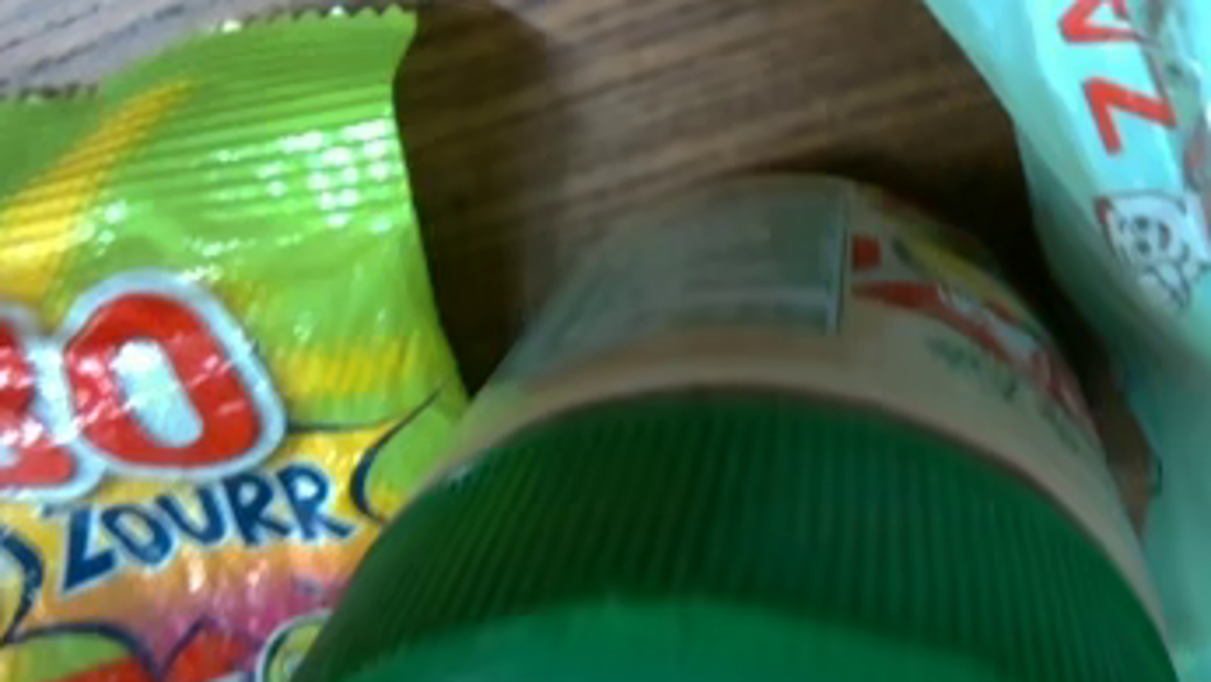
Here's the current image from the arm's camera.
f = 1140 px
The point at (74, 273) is 2 cm above the table.
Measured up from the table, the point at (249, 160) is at 2 cm.
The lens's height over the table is 13 cm.
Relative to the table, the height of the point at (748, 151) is 0 cm.
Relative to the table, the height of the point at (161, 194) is 2 cm.
